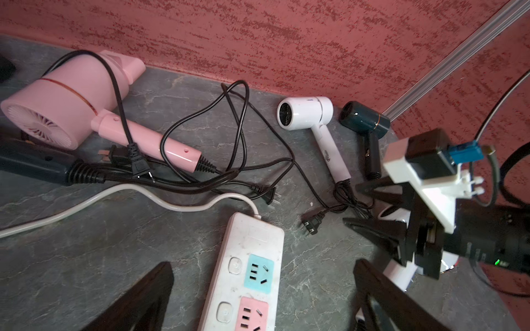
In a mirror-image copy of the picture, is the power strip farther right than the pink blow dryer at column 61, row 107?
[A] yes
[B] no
[B]
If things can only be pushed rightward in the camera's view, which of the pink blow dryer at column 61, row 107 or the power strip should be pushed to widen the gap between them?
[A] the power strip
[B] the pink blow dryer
[A]
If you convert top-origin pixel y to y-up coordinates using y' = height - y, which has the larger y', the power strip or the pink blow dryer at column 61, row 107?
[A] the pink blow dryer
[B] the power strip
[A]
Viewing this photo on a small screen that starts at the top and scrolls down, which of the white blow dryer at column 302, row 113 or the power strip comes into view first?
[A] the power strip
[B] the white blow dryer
[B]
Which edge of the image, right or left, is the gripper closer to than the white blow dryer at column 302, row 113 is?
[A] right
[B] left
[B]
